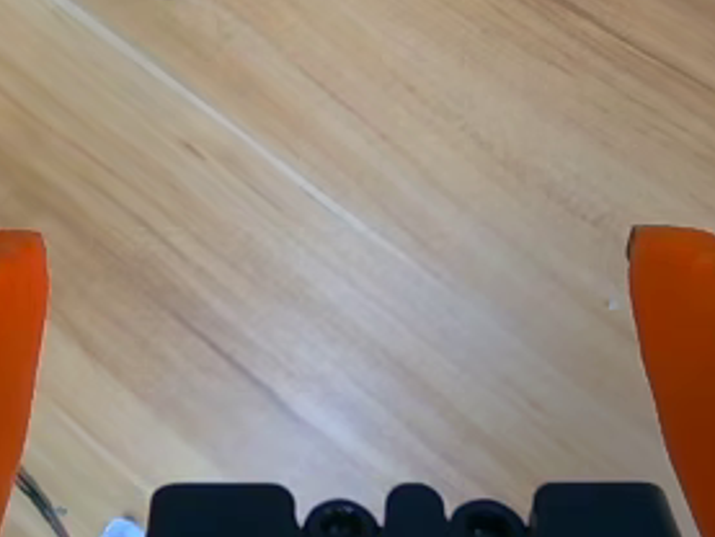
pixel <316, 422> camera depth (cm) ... 32.6
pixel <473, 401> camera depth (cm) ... 31.9
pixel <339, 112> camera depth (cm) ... 33.4
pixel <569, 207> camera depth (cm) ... 31.9
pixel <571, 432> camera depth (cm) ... 31.3
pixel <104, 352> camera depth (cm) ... 34.0
